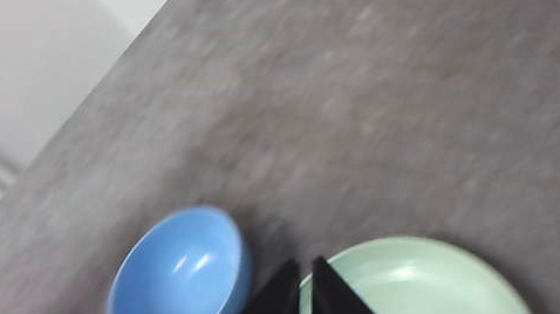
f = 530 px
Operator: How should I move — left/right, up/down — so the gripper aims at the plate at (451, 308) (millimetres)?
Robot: Right 105mm / down 170mm.
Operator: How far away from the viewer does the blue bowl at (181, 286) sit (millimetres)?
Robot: 501mm.
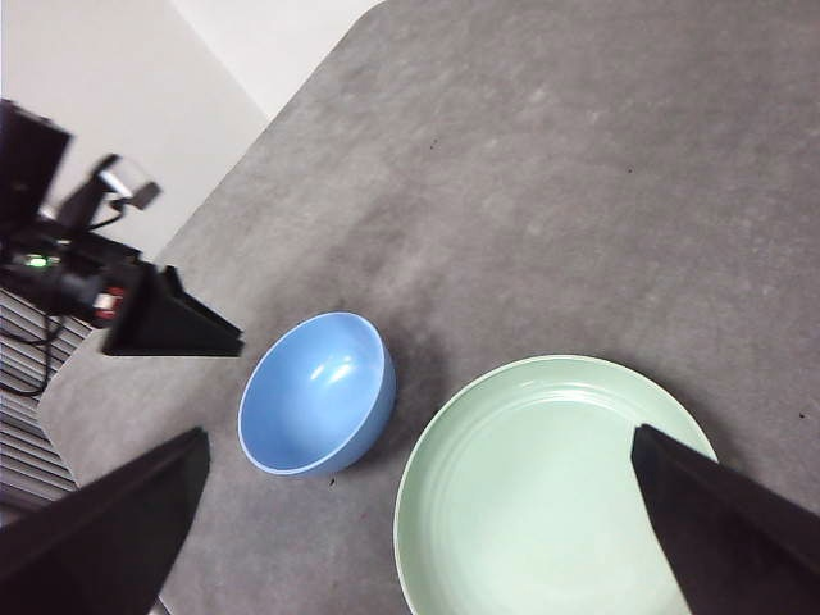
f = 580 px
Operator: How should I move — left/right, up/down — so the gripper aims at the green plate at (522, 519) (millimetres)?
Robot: Right 63mm / down 184mm.
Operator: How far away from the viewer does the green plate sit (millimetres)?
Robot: 362mm.
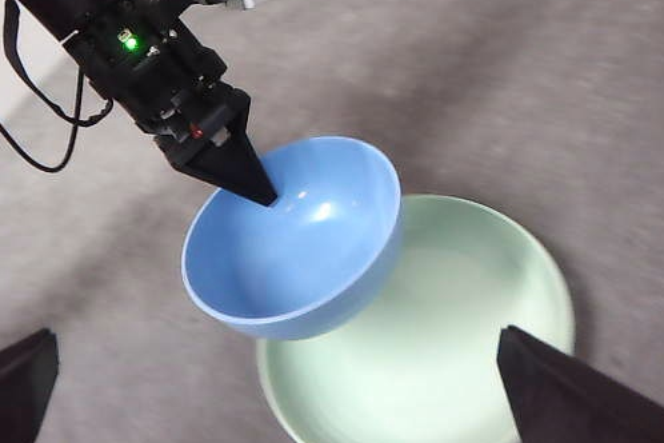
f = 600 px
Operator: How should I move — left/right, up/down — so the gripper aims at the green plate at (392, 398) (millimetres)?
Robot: Right 73mm / down 184mm.
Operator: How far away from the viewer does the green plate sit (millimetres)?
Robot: 385mm.
